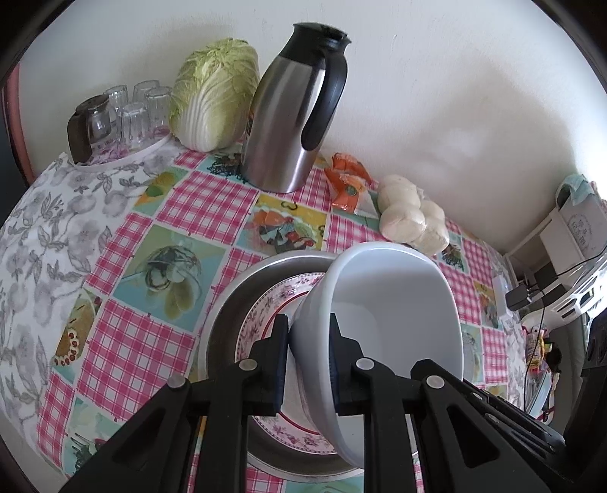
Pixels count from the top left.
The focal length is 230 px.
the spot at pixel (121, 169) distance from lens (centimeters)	29
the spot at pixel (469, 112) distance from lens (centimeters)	33
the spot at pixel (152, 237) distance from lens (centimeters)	26
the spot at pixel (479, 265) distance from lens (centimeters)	48
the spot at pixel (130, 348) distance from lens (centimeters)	18
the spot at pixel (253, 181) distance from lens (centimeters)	36
